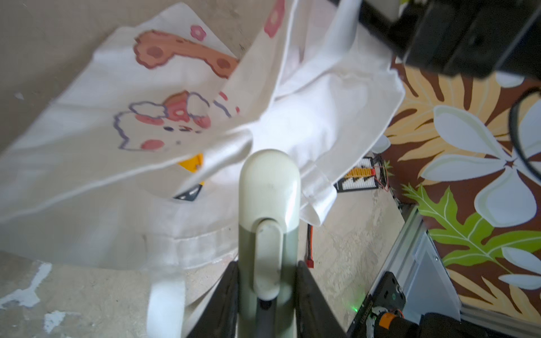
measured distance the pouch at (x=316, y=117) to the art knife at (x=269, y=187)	11.3 centimetres
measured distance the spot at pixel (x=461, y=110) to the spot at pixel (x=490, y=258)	32.7 centimetres
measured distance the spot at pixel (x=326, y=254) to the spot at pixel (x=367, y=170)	18.8 centimetres
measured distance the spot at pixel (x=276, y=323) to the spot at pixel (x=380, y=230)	42.1 centimetres
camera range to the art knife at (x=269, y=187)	7.9 centimetres
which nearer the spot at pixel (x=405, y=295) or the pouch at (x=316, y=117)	The pouch at (x=316, y=117)
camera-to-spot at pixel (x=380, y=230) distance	41.4 centimetres
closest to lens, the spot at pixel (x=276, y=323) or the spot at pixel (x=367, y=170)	The spot at pixel (x=276, y=323)
